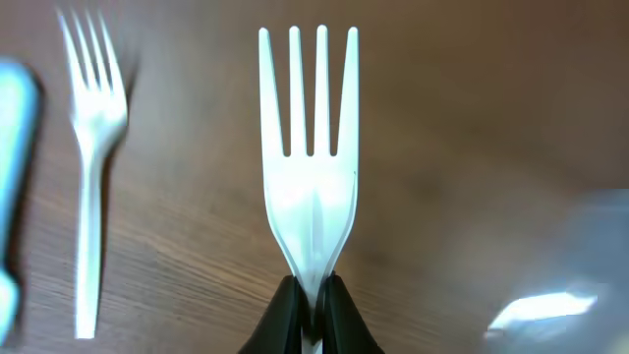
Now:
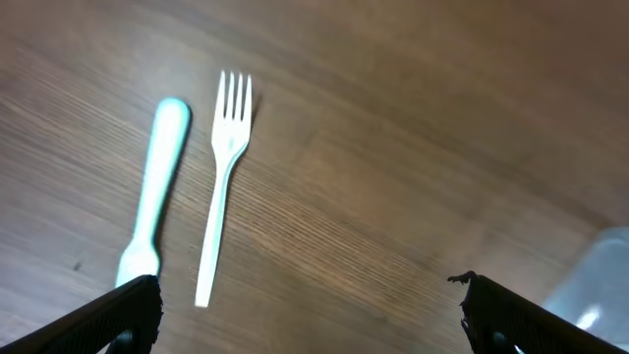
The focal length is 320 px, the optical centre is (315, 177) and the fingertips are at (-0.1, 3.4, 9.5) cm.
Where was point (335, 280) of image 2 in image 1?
[265, 289]
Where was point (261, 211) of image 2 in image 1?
[157, 208]
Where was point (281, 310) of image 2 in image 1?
[198, 333]
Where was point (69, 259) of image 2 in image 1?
out of view
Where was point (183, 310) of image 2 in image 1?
[62, 346]
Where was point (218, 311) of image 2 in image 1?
[112, 342]
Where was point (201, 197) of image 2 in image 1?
[71, 197]
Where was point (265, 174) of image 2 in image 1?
[156, 160]
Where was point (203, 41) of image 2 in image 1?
out of view
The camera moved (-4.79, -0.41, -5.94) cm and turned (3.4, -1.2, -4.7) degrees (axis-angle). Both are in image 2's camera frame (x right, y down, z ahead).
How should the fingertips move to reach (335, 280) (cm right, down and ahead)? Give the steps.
Same point in image 1: (265, 289)
Lens distortion: small
Without the rotation = (265, 289) rotated by (-3.4, 1.2, 4.7) degrees = (261, 306)
Shift in x = 261 - 335 = -74 px
Pixels from centre = 261 - 315 = -54 px
Depth = (focal length * move right - pixels from centre * move ahead) / shift = (320 * (-4.79) - (-54) * (-5.94)) / (-74) = (-1532.8 - 320.76) / (-74) = -1853.56 / (-74) = 25.0 cm
Right of the camera = (x - centre x) * depth / focal length = (335 - 315) * 25.0 / 320 = 1.6 cm
Down from the camera = (y - centre y) * depth / focal length = (280 - 177) * 25.0 / 320 = 8.0 cm
From the fingertips = (right, down, depth) - fingertips = (1.6, 8.0, 25.0) - (-0.1, 3.4, 9.5) = (1.7, 4.6, 15.5) cm
If I closed now, would that point be between the fingertips? no
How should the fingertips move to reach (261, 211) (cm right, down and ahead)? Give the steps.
Same point in image 1: (157, 208)
Lens distortion: small
Without the rotation = (157, 208) rotated by (-3.4, 1.2, 4.7) degrees = (162, 214)
Shift in x = 162 - 261 = -99 px
Pixels from centre = 162 - 315 = -153 px
Depth = (focal length * move right - pixels from centre * move ahead) / shift = (320 * (-4.79) - (-153) * (-5.94)) / (-99) = (-1532.8 - 908.82) / (-99) = -2441.62 / (-99) = 24.7 cm
Right of the camera = (x - centre x) * depth / focal length = (261 - 315) * 24.7 / 320 = -4.2 cm
Down from the camera = (y - centre y) * depth / focal length = (211 - 177) * 24.7 / 320 = 2.6 cm
From the fingertips = (right, down, depth) - fingertips = (-4.2, 2.6, 24.7) - (-0.1, 3.4, 9.5) = (-4.1, -0.8, 15.2) cm
If I closed now, would that point be between the fingertips? no
